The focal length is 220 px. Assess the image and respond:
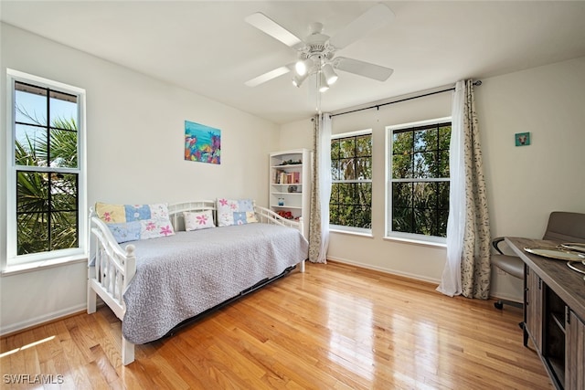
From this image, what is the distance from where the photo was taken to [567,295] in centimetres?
92

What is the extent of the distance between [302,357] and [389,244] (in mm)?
2092

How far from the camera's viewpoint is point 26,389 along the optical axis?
1.27m

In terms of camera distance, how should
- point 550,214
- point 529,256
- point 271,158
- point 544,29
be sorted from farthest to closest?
point 271,158
point 550,214
point 544,29
point 529,256

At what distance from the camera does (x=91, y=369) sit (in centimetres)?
142

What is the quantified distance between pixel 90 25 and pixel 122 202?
1.54 m

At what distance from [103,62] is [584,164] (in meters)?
4.68

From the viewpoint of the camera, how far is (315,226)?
366cm

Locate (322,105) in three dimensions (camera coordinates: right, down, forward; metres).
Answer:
(0.45, -1.35, 3.35)

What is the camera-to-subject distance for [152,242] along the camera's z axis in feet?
6.88

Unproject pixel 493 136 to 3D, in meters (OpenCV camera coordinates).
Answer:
(2.20, -0.64, 2.44)

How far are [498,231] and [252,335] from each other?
9.00ft

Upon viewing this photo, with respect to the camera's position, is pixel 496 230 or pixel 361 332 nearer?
pixel 361 332

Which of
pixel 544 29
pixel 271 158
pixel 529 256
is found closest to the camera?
pixel 529 256

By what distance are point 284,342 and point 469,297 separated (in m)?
2.13

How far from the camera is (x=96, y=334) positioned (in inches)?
69.2

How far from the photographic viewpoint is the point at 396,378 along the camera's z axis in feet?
4.52

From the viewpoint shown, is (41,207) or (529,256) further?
(41,207)

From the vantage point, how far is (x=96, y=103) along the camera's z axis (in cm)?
217

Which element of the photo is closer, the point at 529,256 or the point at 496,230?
the point at 529,256

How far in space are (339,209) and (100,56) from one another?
11.3 ft

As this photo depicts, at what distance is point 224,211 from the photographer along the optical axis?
3.15 metres

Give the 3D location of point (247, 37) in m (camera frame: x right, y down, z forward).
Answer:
(-0.37, -1.29, 1.83)
